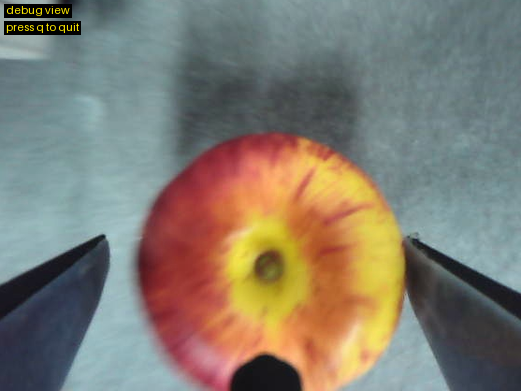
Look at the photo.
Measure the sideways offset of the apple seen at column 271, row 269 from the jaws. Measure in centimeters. right by 0.3 centimeters
